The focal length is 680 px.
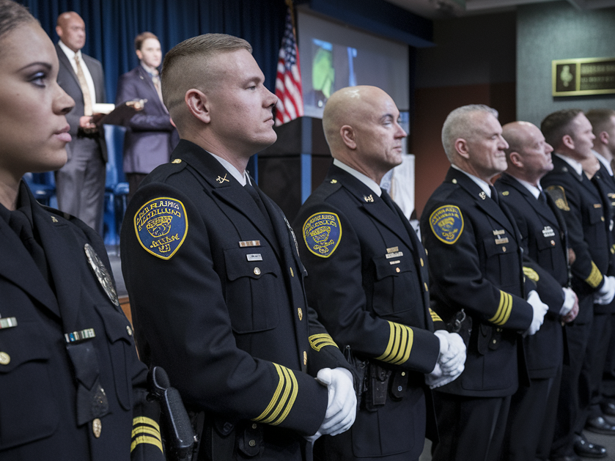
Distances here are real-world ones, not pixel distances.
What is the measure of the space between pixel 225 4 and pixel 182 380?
7.08 meters

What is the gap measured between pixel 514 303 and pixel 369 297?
713mm

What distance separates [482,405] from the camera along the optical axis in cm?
244

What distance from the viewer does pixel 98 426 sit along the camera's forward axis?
2.90 ft

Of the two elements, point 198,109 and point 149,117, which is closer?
point 198,109

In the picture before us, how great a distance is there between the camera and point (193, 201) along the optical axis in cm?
133

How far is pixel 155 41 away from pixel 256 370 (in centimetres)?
362

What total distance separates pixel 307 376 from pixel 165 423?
13.0 inches

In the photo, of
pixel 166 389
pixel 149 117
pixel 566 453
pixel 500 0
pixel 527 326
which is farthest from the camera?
pixel 500 0

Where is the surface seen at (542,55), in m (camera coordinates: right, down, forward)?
(3.09, -2.31, 9.21)

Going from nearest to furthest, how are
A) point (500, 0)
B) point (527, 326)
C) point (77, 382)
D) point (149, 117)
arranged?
point (77, 382)
point (527, 326)
point (149, 117)
point (500, 0)

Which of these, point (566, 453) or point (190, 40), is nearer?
point (190, 40)

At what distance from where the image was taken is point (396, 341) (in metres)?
1.83

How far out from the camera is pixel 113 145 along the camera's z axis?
6.18 meters

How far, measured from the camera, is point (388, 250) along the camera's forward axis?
6.39 ft

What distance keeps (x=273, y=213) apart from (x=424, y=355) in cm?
67

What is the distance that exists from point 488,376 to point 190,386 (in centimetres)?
150

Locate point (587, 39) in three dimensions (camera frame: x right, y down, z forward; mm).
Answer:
(3577, -2441, 8971)

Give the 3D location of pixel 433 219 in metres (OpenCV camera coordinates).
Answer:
(0.45, -0.04, 2.46)

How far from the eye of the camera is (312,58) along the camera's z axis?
28.2 ft

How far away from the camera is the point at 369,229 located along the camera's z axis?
194 cm

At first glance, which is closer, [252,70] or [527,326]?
[252,70]

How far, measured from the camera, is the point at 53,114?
915mm
